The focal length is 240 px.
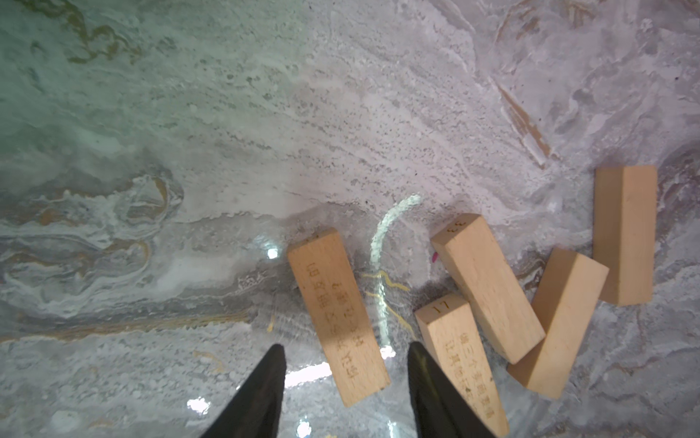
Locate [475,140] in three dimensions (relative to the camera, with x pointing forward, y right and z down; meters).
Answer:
(0.134, 0.070, -0.038)

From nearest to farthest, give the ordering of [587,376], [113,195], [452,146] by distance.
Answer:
[113,195] → [452,146] → [587,376]

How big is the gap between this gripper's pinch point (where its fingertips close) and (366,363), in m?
0.03

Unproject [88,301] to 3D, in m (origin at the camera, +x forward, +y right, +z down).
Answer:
(0.106, -0.112, 0.035)

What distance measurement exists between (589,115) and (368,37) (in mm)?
139

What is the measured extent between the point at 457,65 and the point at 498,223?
84 millimetres

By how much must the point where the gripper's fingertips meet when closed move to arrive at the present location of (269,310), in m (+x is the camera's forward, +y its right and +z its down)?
(0.025, -0.038, -0.007)

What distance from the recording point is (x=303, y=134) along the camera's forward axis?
118 millimetres

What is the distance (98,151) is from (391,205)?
0.433 ft

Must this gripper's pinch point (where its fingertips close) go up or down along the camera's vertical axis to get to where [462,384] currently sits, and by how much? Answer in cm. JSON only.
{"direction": "down", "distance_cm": 3.1}

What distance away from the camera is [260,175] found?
0.12 meters

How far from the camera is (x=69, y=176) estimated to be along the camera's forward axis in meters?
0.10

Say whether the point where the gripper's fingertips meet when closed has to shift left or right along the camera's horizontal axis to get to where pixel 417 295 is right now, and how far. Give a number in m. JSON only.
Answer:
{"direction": "right", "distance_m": 0.038}

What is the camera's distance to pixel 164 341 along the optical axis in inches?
4.42

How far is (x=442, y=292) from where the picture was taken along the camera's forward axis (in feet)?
0.45

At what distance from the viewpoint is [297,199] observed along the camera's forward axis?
119 millimetres

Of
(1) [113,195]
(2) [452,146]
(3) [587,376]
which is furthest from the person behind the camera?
(3) [587,376]

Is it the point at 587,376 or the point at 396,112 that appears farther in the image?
the point at 587,376

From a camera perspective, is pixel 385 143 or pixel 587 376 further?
pixel 587 376

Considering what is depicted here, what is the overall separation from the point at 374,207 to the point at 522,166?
9.0 centimetres

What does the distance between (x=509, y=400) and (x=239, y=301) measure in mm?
168

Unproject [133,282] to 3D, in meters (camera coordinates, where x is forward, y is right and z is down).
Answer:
(0.109, -0.095, 0.028)

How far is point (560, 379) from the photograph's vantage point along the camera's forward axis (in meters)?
0.14

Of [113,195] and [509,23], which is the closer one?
[113,195]

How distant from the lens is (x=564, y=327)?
134mm

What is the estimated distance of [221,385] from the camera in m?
0.12

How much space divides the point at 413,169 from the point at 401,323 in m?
0.08
